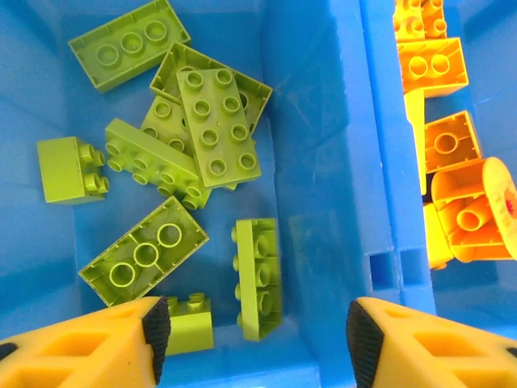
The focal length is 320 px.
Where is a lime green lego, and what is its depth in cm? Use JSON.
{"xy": [114, 52], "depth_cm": 18.6}
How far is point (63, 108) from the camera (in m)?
0.187
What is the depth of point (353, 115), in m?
0.101
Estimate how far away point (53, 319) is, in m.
0.155
